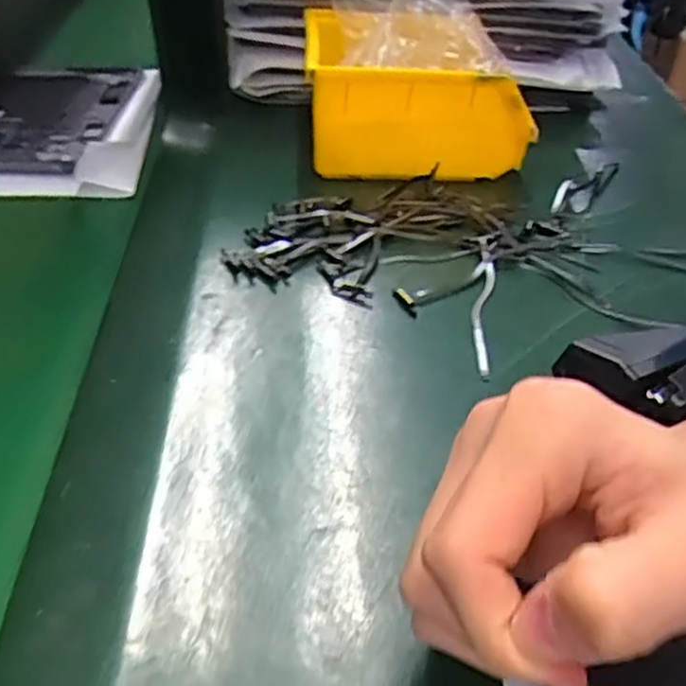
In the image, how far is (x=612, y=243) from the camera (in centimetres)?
43.0

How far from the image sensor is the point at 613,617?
158mm

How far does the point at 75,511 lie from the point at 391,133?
0.290 metres

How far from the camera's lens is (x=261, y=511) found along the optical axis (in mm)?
281

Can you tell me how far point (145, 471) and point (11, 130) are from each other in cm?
33.7

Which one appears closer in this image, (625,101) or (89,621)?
(89,621)

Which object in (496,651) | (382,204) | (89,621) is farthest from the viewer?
(382,204)

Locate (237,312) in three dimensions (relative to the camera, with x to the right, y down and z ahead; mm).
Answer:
(-51, -15, 367)

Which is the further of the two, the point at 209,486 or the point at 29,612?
the point at 209,486

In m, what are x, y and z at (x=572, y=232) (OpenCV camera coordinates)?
(0.133, -0.064, 0.435)

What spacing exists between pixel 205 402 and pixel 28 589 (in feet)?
0.324

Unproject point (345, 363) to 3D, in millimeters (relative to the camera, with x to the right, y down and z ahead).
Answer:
(1, 10, 346)

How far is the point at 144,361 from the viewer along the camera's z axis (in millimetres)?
337

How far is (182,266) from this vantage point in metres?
0.390

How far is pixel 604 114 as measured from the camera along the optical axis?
568 millimetres

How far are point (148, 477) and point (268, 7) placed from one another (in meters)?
0.349

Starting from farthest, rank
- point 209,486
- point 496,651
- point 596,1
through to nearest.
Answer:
1. point 596,1
2. point 209,486
3. point 496,651

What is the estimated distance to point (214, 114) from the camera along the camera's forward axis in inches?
20.09

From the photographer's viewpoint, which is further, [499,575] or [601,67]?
[601,67]

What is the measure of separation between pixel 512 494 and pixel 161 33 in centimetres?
41.4

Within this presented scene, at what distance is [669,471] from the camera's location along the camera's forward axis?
0.627 feet

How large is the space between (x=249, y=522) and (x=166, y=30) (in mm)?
347

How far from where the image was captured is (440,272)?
0.405m
